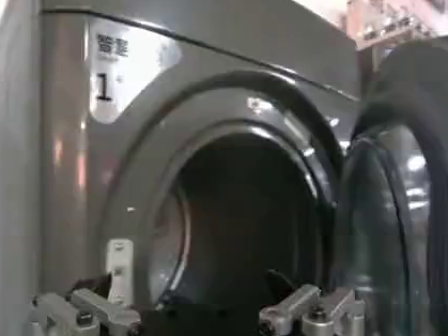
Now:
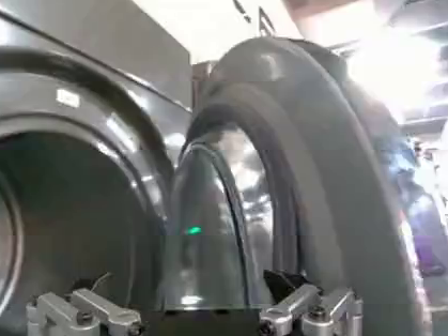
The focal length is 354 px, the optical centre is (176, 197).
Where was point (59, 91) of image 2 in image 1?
[248, 99]
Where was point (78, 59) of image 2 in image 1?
[266, 71]
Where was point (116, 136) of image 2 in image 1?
[289, 130]
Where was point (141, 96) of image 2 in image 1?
[313, 94]
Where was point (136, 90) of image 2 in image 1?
[309, 89]
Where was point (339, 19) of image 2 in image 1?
out of view
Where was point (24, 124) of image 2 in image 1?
[226, 130]
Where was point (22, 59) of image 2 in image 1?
[226, 79]
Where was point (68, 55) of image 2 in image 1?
[259, 69]
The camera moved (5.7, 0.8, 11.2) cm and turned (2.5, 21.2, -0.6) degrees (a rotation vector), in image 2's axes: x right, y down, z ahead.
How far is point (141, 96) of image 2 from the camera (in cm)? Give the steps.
In image 1: (313, 94)
Lens distortion: small
With the camera's turn undone = (313, 94) rotated by (-2.5, -21.2, 0.6) degrees = (176, 118)
Parallax in x = 176 − 141 = 35 px
Pixels from centre = 176 − 176 = 0 px
Depth = (focal length × move right − pixels from centre × move ahead) / parallax = (354 × 5.7 − 0 × 11.2) / 35 = (2017.8 − 0) / 35 = 2017.8 / 35 = 57.7 cm
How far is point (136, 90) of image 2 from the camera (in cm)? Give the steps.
In image 1: (309, 89)
Lens distortion: small
With the camera's turn undone = (309, 89) rotated by (-2.5, -21.2, 0.6) degrees = (172, 113)
Parallax in x = 172 − 136 = 36 px
Pixels from centre = 172 − 176 = -4 px
Depth = (focal length × move right − pixels from centre × move ahead) / parallax = (354 × 5.7 − (-4) × 11.2) / 36 = (2017.8 − (-44.8)) / 36 = 2062.6 / 36 = 57.3 cm
